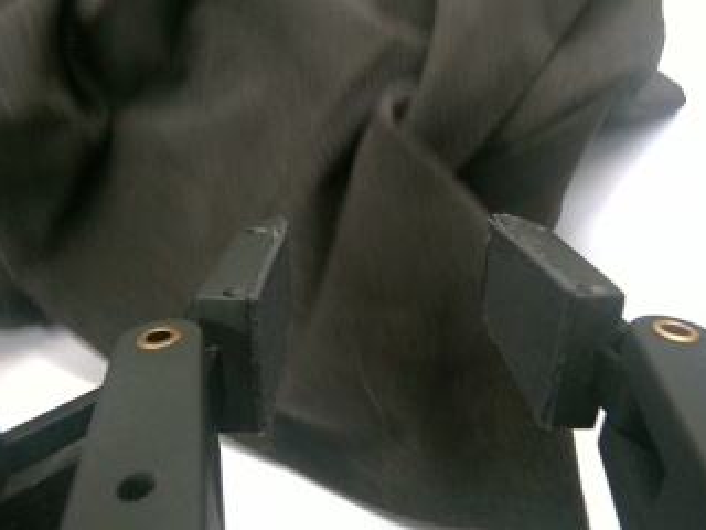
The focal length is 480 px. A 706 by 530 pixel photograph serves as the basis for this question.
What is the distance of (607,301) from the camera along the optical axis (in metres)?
0.075

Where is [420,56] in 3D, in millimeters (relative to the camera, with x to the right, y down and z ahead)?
(25, -76, 175)

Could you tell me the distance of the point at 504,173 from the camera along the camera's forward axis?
171mm

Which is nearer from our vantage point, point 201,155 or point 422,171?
point 422,171

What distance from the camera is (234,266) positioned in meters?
0.087

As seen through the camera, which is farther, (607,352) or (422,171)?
(422,171)

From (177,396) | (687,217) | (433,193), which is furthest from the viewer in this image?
(687,217)

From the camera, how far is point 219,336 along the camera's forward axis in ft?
0.252

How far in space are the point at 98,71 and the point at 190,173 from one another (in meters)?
0.067

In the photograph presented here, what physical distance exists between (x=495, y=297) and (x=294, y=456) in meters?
0.108

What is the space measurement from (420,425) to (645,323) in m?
0.101

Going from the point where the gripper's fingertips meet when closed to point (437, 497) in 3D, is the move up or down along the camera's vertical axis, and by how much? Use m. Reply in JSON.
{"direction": "down", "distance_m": 0.069}

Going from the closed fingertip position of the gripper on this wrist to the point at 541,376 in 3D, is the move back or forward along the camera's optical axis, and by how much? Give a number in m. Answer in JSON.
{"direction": "back", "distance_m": 0.028}

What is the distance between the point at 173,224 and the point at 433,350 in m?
0.128

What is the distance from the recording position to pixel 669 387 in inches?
2.39

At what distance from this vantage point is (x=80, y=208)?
0.227 meters

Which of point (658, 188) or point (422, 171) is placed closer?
point (422, 171)

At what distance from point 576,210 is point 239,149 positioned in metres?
0.151

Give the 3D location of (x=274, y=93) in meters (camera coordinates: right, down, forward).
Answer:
(-0.032, -0.070, 0.196)

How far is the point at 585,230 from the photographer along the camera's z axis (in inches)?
8.25

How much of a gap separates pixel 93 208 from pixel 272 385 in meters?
0.183

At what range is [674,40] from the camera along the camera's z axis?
0.879 ft

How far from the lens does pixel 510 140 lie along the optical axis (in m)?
0.166

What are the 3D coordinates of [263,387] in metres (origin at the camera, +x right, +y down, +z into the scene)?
(-0.015, 0.020, 0.079)

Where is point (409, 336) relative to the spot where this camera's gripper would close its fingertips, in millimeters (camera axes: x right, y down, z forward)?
(10, 18, 49)

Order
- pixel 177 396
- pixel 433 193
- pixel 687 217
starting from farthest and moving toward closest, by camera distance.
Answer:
pixel 687 217, pixel 433 193, pixel 177 396

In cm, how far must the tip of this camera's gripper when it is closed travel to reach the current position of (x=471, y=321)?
4.6
